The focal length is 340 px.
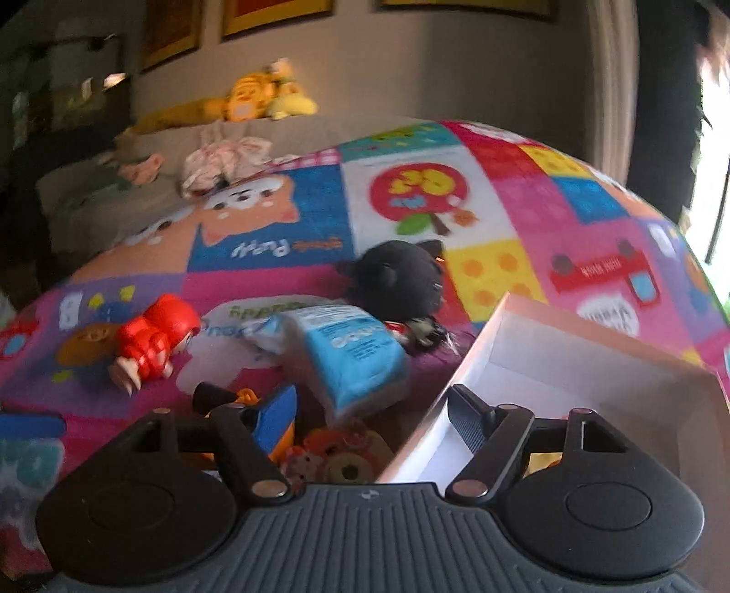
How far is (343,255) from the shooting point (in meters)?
0.378

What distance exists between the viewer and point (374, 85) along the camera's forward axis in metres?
1.190

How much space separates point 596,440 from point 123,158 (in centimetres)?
221.8

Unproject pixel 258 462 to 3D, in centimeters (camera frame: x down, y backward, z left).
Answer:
(3.3, -6.4, 2.3)

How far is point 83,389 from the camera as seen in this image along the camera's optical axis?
0.204m

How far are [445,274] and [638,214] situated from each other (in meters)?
0.333

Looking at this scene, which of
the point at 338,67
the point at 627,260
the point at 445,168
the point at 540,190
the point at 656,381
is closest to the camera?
the point at 656,381

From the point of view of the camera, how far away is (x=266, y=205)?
419 millimetres

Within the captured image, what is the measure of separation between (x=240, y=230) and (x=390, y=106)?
3.662 ft

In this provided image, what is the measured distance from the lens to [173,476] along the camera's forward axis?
0.176 feet

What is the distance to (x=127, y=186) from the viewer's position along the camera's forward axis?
1202 millimetres

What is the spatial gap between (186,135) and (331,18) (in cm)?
91.9

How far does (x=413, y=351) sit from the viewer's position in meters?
0.257

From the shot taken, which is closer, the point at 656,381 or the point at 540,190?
the point at 656,381

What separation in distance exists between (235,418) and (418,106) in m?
1.380

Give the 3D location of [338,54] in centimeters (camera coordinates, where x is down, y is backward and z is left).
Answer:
(-109.6, -117.5, 13.4)

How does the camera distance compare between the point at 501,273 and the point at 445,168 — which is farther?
the point at 445,168

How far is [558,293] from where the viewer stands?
338 mm

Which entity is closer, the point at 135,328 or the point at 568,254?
the point at 135,328

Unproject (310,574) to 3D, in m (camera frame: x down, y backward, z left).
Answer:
(0.038, -0.037, 0.008)

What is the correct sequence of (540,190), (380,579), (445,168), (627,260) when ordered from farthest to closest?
(445,168) > (540,190) > (627,260) > (380,579)

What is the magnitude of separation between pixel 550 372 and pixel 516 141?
1.511 feet

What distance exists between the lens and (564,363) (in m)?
0.205
